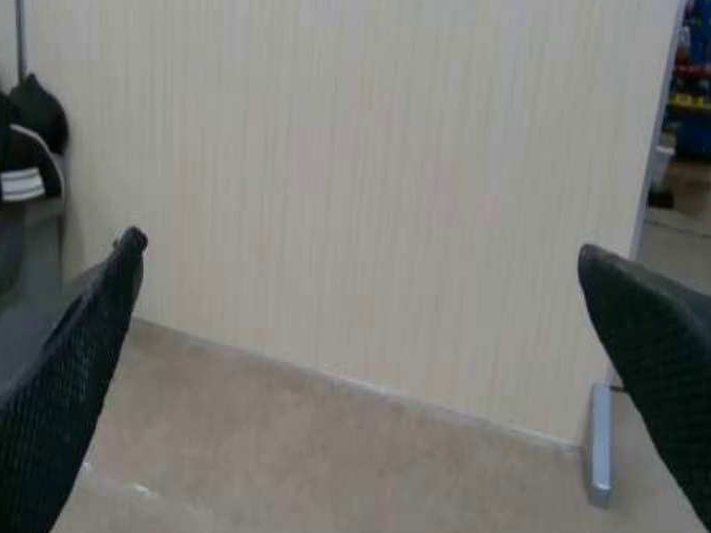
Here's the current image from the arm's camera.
1. Report the depth value at pixel (269, 377).
103.9 cm
2. Less than 200 cm between the lens and pixel (264, 320)? Yes or no?
yes
3. If I'm looking through this camera, how far away is pixel (675, 192)?
377.4 cm
